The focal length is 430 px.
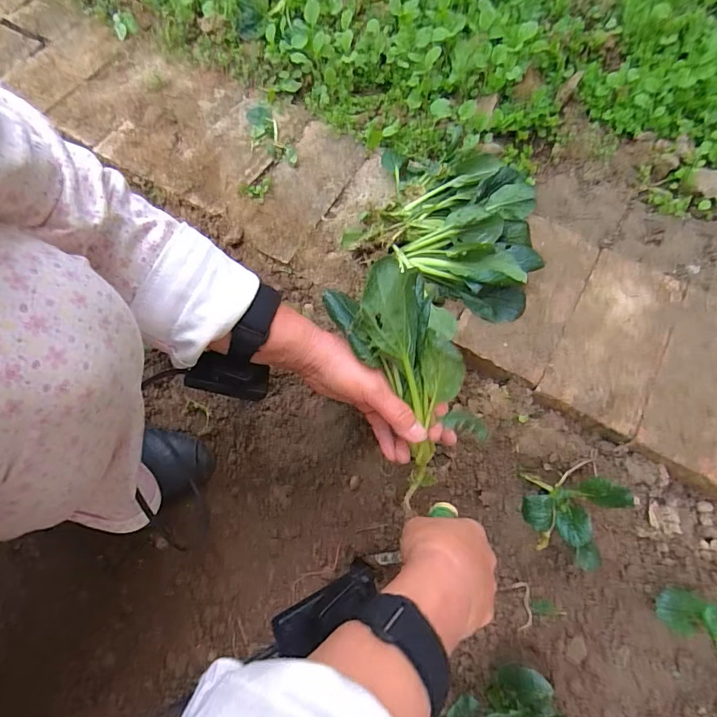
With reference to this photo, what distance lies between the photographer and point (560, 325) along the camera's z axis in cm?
51.6

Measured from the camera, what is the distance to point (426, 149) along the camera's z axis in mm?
633

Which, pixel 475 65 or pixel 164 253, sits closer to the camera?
pixel 164 253

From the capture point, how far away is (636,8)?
641 millimetres

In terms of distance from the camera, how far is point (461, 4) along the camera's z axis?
0.653 meters

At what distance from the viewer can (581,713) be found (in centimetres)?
42.5

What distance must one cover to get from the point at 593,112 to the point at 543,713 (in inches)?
29.57

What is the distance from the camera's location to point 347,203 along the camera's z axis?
599mm

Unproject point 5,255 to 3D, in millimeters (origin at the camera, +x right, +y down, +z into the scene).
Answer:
(-149, -43, 179)

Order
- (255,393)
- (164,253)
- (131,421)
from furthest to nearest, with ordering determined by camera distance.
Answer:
(255,393), (164,253), (131,421)

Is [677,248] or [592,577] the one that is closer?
[592,577]

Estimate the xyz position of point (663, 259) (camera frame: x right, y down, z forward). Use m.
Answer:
(0.415, -0.134, 0.578)

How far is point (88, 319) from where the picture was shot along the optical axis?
199 mm

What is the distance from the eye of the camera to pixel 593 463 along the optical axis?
474 mm

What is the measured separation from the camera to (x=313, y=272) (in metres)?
0.575

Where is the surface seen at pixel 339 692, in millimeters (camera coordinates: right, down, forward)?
(-8, 142, 180)

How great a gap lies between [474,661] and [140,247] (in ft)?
1.685

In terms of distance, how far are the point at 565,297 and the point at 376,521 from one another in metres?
0.359

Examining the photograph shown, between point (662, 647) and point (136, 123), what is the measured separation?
95.0 centimetres

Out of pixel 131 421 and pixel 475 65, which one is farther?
pixel 475 65

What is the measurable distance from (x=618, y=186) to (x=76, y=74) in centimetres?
86.3

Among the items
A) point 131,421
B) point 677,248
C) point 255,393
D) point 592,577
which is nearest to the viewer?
point 131,421

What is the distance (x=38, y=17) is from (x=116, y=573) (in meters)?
0.917
